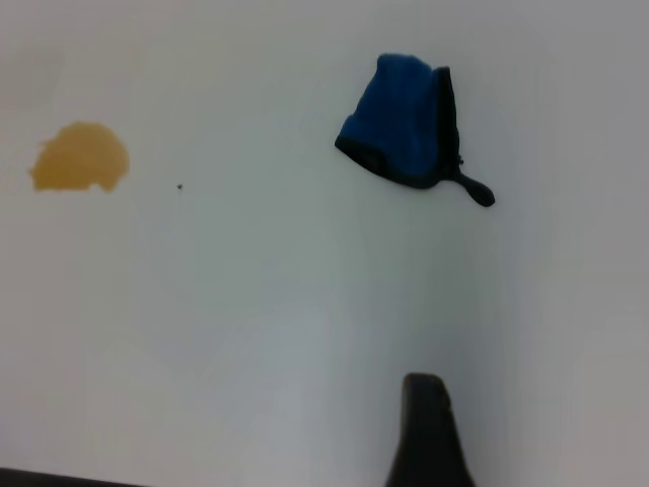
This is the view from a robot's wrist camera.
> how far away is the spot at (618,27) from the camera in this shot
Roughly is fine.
roughly 0.56 m
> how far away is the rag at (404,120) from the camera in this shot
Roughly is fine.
roughly 0.52 m
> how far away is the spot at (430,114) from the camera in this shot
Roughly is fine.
roughly 0.52 m
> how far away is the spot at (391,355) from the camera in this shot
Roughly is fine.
roughly 0.49 m
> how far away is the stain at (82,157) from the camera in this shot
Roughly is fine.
roughly 0.55 m
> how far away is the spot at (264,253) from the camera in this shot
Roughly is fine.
roughly 0.52 m
